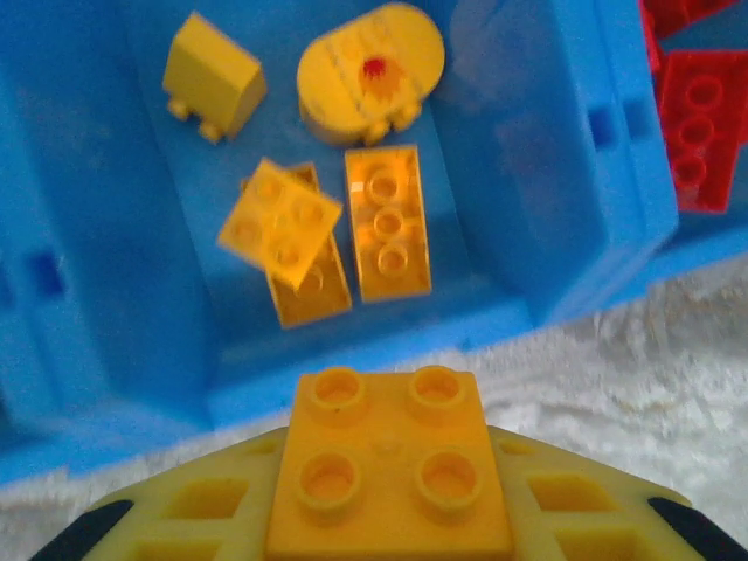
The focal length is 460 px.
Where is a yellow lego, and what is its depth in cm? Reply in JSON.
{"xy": [214, 81], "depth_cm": 18.0}
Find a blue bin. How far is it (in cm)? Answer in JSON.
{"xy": [144, 341], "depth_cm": 13.5}
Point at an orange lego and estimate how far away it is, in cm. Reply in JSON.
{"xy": [386, 199], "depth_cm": 20.0}
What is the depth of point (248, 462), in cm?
7.5
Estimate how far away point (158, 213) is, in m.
0.177
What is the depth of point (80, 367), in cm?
10.7
